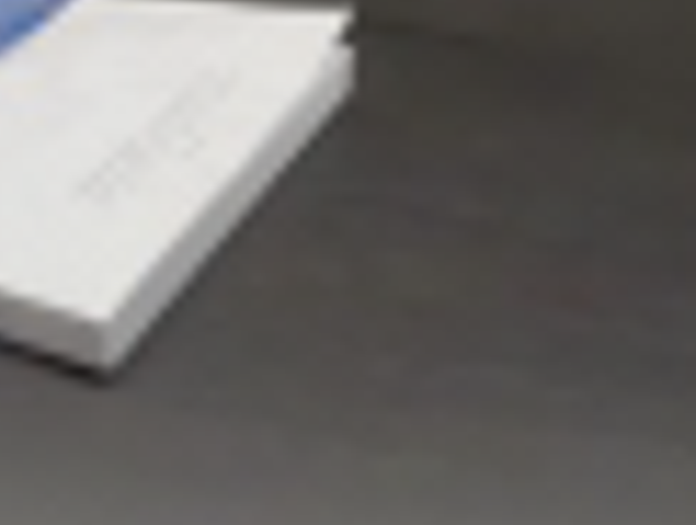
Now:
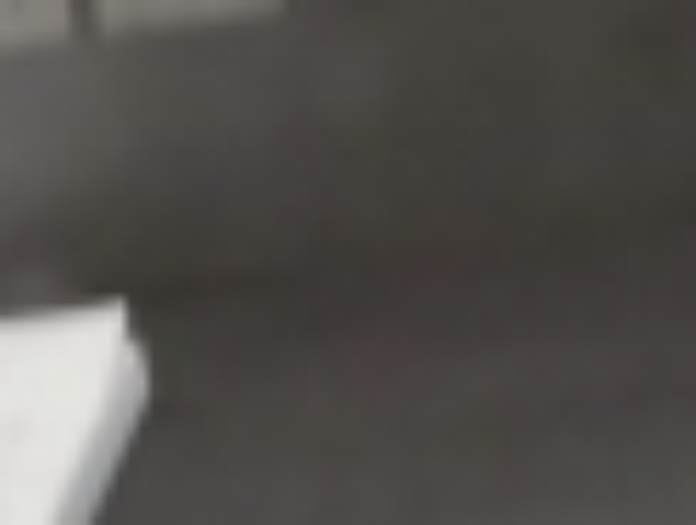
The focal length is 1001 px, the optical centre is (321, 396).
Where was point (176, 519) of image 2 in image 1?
[356, 203]
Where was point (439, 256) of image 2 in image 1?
[634, 70]
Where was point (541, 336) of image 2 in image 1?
out of view
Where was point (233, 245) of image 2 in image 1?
[447, 3]
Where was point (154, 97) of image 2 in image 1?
out of view
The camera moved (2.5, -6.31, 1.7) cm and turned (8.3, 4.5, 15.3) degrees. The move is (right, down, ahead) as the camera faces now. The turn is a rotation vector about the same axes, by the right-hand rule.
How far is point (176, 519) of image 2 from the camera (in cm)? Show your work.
Same point in image 1: (356, 203)
Lens distortion: small
Without the rotation = (356, 203) rotated by (-8.3, -4.5, -15.3) degrees = (246, 356)
Disparity in y = 356 - 519 = -163 px
Pixels from centre = 356 - 396 = -40 px
Depth = (focal length * move down - pixels from centre * move ahead) / disparity = (1001 * (-6.31) - (-40) * 1.7) / (-163) = (-6316.31 - (-68)) / (-163) = -6248.31 / (-163) = 38.3 cm
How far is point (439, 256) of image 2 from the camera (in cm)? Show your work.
Same point in image 1: (634, 70)
Lens distortion: too large to triangulate
Depth by eye ≈ 53.0 cm
